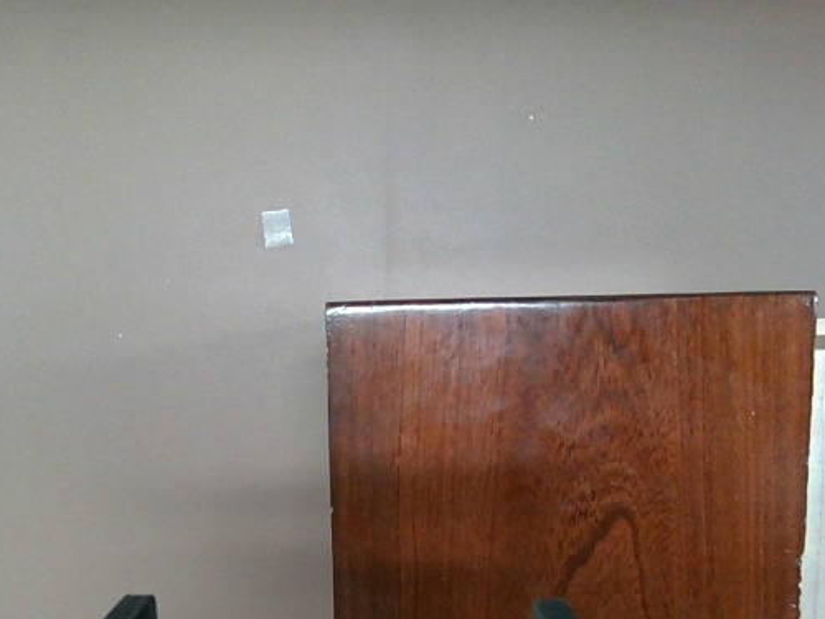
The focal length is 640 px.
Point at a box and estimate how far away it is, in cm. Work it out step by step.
Position in the image: (563, 496)
Endpoints: (333, 550), (802, 537)
Apparent span = √((802 − 333)² + (550 − 537)²) = 469 px
Actual span ≈ 25.2 cm
Depth = focal length × actual span ÷ apparent span = 640 × 25.2 ÷ 469 = 34.4 cm
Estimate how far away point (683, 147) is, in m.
0.522
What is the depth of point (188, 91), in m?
0.536
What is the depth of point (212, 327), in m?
0.554
